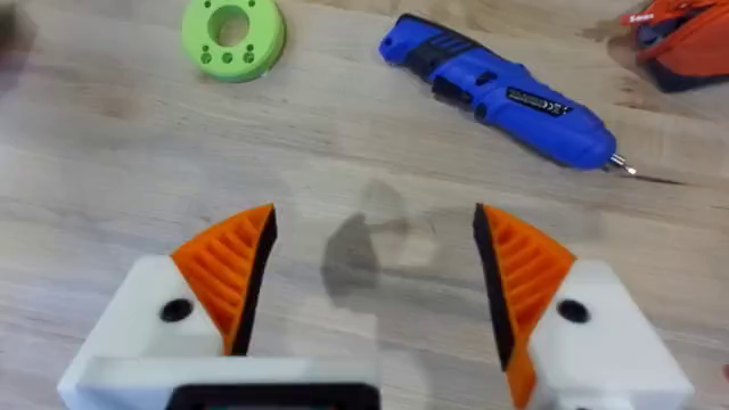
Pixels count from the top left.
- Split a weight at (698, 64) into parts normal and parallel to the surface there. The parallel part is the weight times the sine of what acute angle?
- 72 deg
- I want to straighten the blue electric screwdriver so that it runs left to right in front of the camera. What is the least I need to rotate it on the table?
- 32 deg
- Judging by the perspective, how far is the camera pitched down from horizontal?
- 85 deg
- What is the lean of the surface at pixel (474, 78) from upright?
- 77 deg
